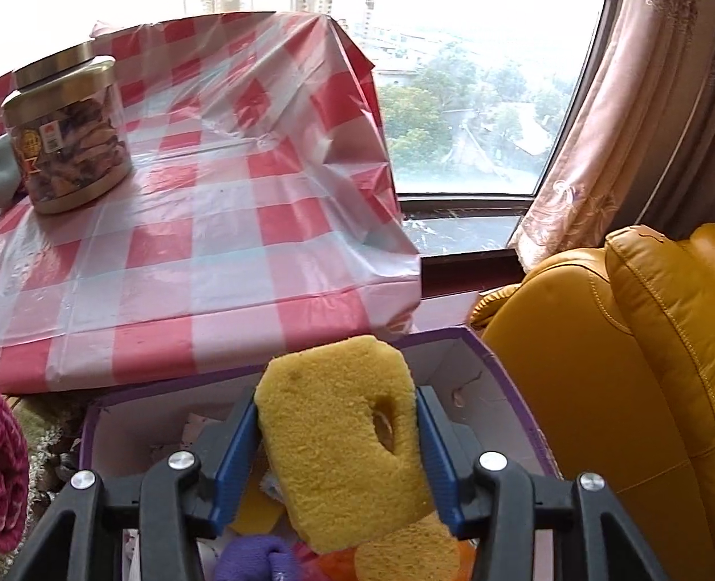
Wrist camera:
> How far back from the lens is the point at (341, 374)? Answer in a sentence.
The depth is 11.3 cm.
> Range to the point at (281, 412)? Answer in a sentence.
It's roughly 10.3 cm from the lens.
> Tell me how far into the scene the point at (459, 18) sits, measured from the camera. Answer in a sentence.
The point at (459, 18) sits about 76.8 cm away.
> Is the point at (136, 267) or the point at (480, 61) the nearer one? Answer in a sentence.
That would be the point at (136, 267).
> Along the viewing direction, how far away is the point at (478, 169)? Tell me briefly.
Approximately 126.2 cm.
